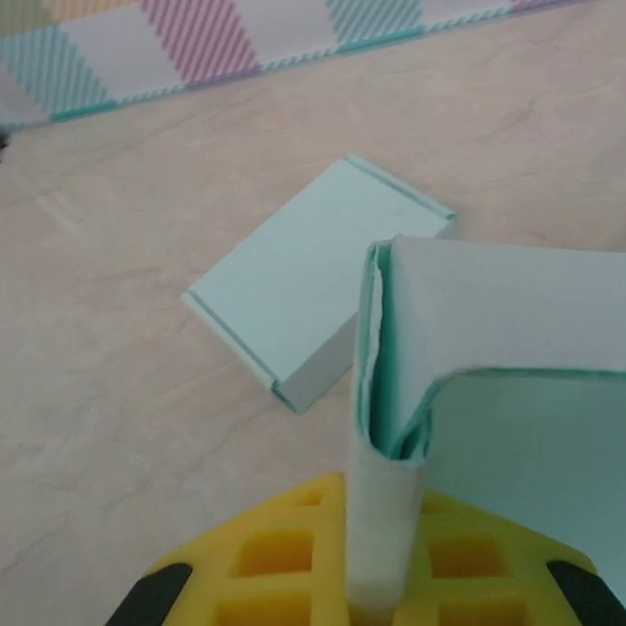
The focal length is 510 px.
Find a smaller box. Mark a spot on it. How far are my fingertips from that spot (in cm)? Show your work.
Where the fingertips would meet: pixel (367, 508), depth ≈ 9.3 cm
Smaller box: pixel (279, 299), depth ≈ 31.3 cm
Forward = object depth - fingertip depth = 31.3 - 9.3 = 22.0 cm
Right of the fingertips ≈ -5.2 cm
Down from the fingertips ≈ -4.5 cm
Distance = √(forward² + right² + down²) = √(22.0² + (-5.2)² + (-4.5)²) = 23.0 cm
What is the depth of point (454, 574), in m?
0.071
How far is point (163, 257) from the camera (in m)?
0.412
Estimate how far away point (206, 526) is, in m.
0.294
